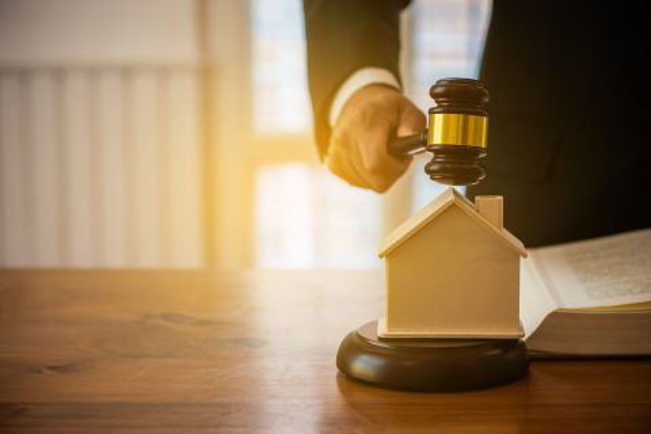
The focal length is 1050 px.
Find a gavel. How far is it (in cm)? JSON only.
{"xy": [452, 133], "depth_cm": 63.9}
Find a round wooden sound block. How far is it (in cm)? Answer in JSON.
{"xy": [430, 361], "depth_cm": 62.1}
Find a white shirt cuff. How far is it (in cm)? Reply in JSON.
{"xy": [358, 84], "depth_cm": 96.1}
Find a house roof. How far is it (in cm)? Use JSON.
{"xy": [438, 209], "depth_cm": 63.5}
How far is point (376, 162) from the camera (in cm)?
82.1
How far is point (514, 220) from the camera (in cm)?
118.4
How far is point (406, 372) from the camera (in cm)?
62.0
